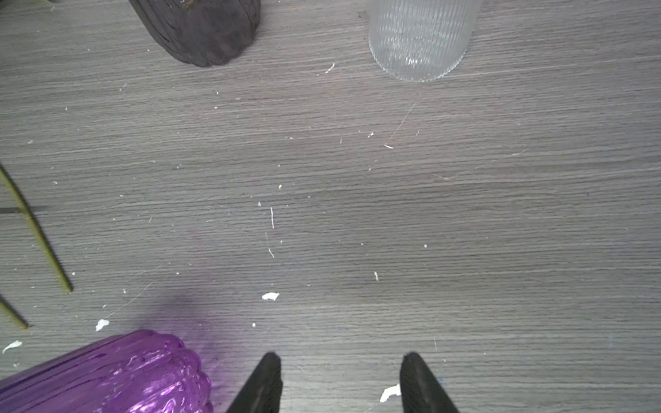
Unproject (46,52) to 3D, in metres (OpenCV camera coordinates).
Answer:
(-0.295, -0.151, 0.324)

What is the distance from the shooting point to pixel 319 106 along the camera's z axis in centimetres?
25.7

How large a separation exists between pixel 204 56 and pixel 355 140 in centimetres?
15.2

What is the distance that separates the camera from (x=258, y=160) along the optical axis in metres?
0.256

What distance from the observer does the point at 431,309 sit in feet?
0.680

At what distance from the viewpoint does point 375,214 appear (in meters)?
0.228

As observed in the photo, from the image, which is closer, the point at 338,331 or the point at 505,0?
the point at 338,331

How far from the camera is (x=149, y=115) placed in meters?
0.285

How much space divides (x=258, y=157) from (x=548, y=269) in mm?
235

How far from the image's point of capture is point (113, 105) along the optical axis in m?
0.294

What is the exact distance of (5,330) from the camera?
0.857 ft

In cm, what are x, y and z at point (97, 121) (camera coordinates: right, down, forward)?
(-21.9, -7.6, 29.3)

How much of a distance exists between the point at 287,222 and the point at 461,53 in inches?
7.52

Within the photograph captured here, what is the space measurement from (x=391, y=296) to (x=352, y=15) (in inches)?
9.31

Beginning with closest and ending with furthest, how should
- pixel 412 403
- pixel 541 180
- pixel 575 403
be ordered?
pixel 412 403
pixel 575 403
pixel 541 180

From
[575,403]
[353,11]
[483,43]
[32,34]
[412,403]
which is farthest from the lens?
[32,34]

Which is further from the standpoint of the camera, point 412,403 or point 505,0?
point 505,0

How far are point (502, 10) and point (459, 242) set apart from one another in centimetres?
19.8

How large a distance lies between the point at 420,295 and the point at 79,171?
31.3 centimetres

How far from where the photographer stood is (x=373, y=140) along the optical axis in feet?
0.793

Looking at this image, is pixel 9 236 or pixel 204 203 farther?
pixel 9 236

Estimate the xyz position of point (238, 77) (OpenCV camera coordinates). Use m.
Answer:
(-0.085, -0.111, 0.277)

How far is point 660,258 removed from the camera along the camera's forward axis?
0.188 metres
